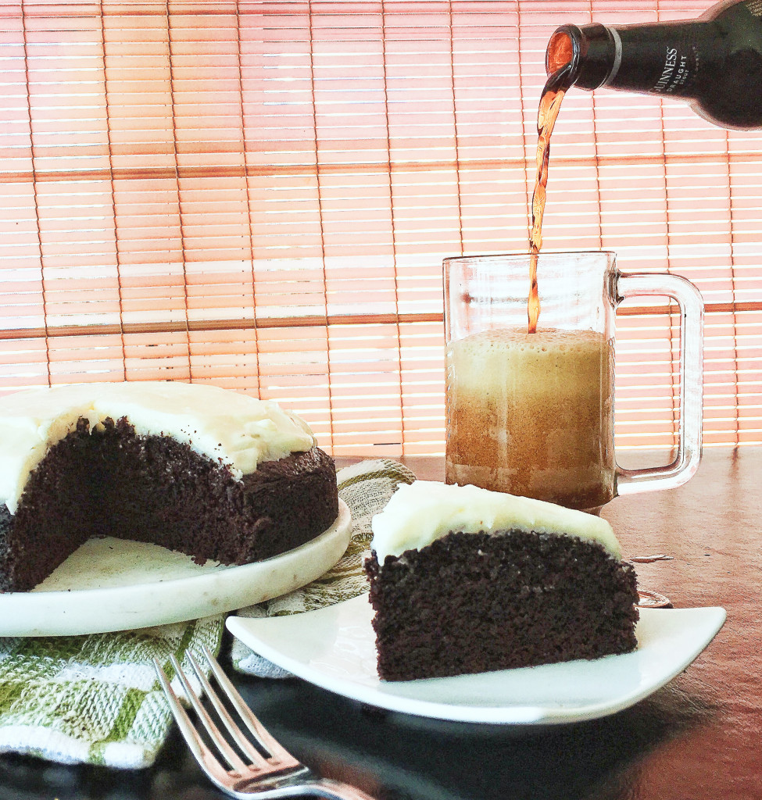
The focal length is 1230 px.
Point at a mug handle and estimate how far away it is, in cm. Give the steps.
Location: (688, 380)
Edge pixels: (670, 274), (671, 487)
Size in pixels = √((671 − 670)² + (487 − 274)²) = 213 px
Real size ≈ 10.6 cm
Distance = focal length × real size / size in pixels = 1230 × 10.6 / 213 = 61.2 cm
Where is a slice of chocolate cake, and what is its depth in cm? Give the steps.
Location: (492, 584)
Edge pixels: (367, 574), (636, 594)
Size in pixels = √((636 − 367)² + (594 − 574)²) = 270 px
Real size ≈ 10.2 cm
Distance = focal length × real size / size in pixels = 1230 × 10.2 / 270 = 46.5 cm
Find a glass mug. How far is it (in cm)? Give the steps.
Location: (552, 376)
Edge pixels: (490, 256), (615, 496)
Size in pixels = √((615 − 490)² + (496 − 256)²) = 271 px
Real size ≈ 12.7 cm
Distance = focal length × real size / size in pixels = 1230 × 12.7 / 271 = 57.6 cm
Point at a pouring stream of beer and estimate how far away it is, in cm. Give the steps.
Location: (541, 180)
Edge pixels: (529, 332), (560, 68)
Size in pixels = √((560 − 529)² + (332 − 68)²) = 266 px
Real size ≈ 13.7 cm
Distance = focal length × real size / size in pixels = 1230 × 13.7 / 266 = 63.3 cm
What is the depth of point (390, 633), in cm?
45.5
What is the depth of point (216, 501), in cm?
61.8
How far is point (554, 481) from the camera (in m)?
0.574
